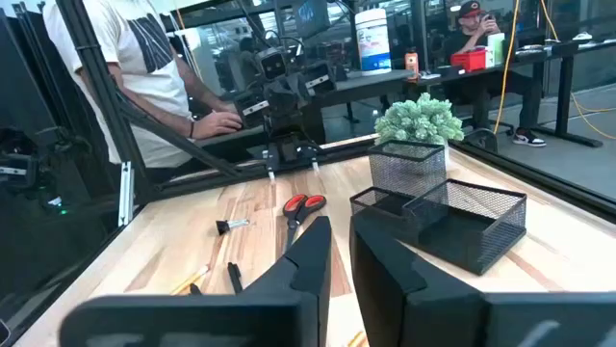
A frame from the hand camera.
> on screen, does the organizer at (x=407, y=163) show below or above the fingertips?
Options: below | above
above
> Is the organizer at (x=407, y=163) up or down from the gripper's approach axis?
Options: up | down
down
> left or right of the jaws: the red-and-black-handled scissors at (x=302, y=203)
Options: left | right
left
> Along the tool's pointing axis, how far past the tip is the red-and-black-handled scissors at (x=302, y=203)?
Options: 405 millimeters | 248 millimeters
405 millimeters
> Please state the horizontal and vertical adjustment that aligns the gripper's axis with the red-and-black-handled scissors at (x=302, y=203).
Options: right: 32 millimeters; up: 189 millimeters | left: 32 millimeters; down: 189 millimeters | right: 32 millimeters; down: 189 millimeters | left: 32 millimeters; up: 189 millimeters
left: 32 millimeters; down: 189 millimeters
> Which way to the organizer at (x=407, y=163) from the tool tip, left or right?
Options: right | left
right
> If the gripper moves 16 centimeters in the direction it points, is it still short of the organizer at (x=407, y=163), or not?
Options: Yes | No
Yes
